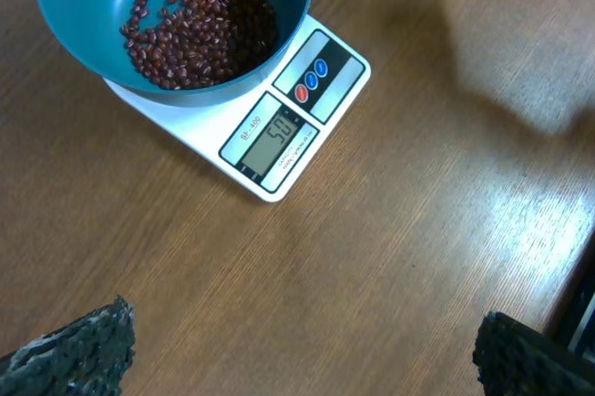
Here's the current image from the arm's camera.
> How far in the gripper's pointing direction does the scale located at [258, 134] lie beyond the fingertips?
A) 5.4 in
B) 3.3 in
C) 14.3 in
D) 8.8 in
D
> Tell me whether the scale sits left of the fingers.
A) Yes
B) No
A
